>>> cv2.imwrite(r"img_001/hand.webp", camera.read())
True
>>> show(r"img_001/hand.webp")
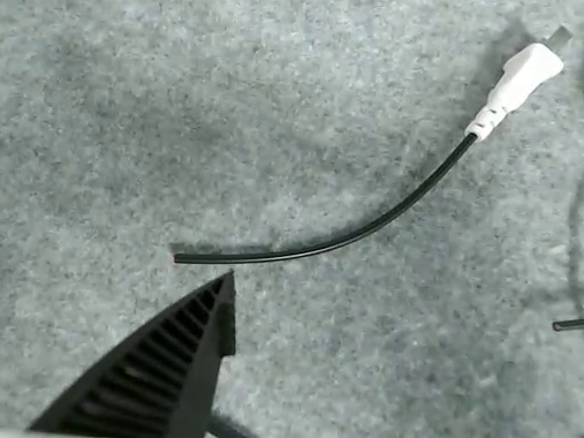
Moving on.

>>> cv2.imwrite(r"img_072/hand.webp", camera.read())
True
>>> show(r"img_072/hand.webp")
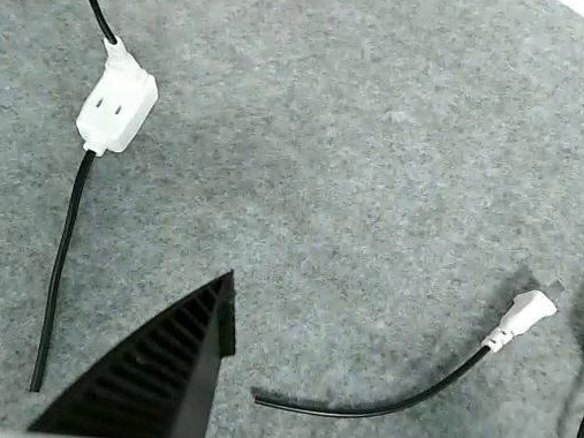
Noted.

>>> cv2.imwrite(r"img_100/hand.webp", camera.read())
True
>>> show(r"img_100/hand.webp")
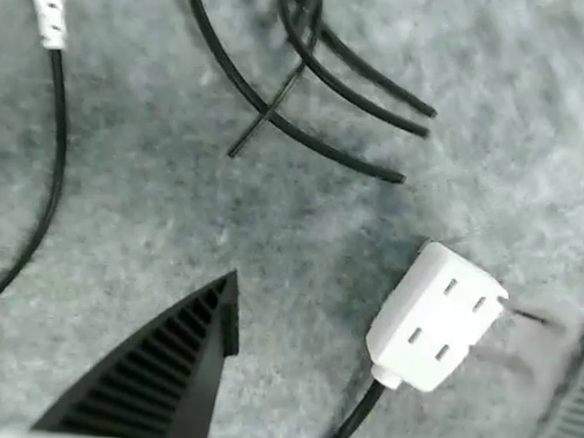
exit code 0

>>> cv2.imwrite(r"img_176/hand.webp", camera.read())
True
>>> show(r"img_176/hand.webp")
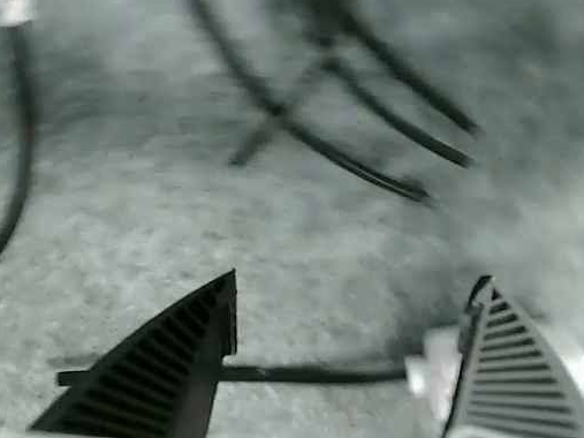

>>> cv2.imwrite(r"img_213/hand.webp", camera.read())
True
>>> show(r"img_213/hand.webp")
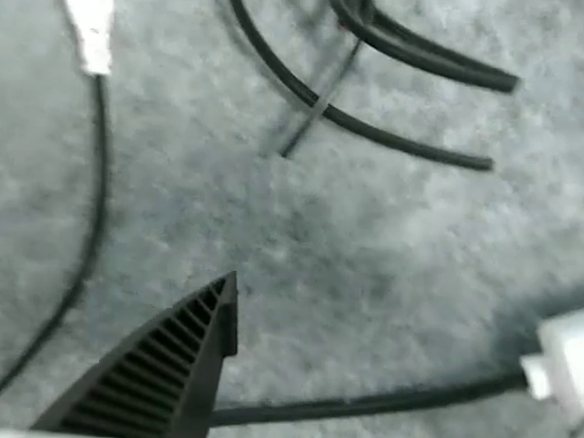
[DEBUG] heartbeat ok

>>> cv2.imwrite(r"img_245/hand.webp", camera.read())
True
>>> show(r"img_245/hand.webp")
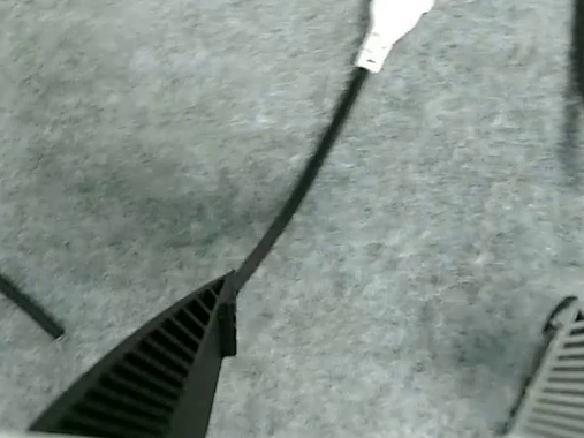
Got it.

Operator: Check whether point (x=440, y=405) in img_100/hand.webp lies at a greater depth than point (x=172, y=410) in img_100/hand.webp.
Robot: Yes.
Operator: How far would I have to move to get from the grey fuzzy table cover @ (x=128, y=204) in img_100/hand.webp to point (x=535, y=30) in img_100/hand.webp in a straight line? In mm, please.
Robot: About 158 mm, straight-line.
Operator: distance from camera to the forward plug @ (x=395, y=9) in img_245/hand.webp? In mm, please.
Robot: Roughly 215 mm from the viewpoint.
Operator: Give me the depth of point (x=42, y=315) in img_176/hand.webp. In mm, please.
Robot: 183 mm, roughly.
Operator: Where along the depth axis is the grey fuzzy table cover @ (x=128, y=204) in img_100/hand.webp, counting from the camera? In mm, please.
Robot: About 197 mm.
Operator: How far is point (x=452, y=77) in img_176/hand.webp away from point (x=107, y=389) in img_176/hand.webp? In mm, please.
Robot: roughly 128 mm
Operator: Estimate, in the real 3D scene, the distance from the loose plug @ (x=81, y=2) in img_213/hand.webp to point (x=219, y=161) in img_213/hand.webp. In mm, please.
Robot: 69 mm or so.
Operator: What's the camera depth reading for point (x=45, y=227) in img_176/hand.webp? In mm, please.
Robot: About 172 mm.
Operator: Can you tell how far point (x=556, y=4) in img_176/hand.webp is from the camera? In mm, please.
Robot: Somewhere near 152 mm.
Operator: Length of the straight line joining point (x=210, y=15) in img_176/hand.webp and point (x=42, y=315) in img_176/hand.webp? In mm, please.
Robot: Around 119 mm.
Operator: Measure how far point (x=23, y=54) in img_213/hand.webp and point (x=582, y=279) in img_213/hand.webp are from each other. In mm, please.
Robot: Best guess: 203 mm.
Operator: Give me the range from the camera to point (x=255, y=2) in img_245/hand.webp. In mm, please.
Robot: 237 mm from the camera.
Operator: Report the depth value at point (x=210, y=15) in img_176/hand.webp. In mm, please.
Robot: Point (x=210, y=15) in img_176/hand.webp sits about 151 mm away.
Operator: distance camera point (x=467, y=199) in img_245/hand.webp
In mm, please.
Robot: 208 mm, roughly.
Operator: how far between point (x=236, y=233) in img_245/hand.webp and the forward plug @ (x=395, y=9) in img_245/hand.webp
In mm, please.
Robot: ~113 mm
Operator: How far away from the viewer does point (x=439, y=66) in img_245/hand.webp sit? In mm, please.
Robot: The depth is 220 mm.
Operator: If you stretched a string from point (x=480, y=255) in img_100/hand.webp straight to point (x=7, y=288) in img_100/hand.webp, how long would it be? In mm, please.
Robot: Roughly 186 mm.
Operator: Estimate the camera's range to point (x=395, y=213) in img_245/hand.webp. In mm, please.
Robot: I'd say 211 mm.
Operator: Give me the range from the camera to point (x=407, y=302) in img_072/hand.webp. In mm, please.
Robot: The depth is 281 mm.
